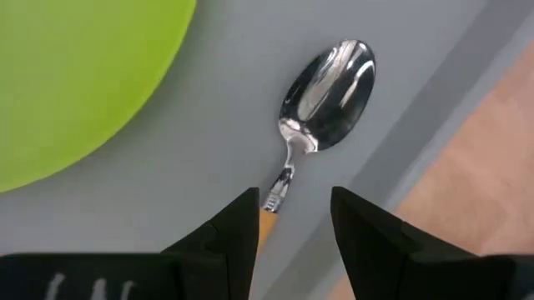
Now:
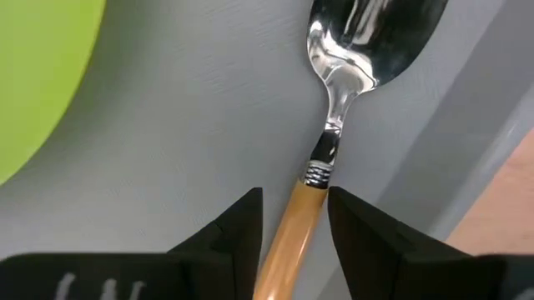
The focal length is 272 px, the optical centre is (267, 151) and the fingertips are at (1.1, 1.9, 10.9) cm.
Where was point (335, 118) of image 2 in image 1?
[290, 165]
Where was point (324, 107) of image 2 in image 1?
[283, 157]
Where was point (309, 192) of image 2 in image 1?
[267, 215]
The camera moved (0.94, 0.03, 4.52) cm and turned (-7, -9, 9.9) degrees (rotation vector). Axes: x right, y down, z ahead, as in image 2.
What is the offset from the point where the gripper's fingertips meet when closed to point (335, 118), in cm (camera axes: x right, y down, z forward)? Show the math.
Same point in image 1: (290, 165)
Lens distortion: small
With the camera's turn undone = (290, 165) rotated by (7, 9, -9.9) degrees = (333, 124)
Disparity in y = 124 - 118 = 6 px, too small to triangulate
Depth ≈ 10.7 cm
Right of the camera = (x - centre x) × depth / focal length = (335 - 267) × 10.7 / 272 = 2.7 cm
Down from the camera = (y - centre y) × depth / focal length = (118 - 151) × 10.7 / 272 = -1.3 cm
From the fingertips = (right, down, depth) - fingertips = (2.7, -1.3, 10.7) - (1.1, 1.9, 10.9) = (1.6, -3.2, -0.2) cm
Is that point where the fingertips would close? no
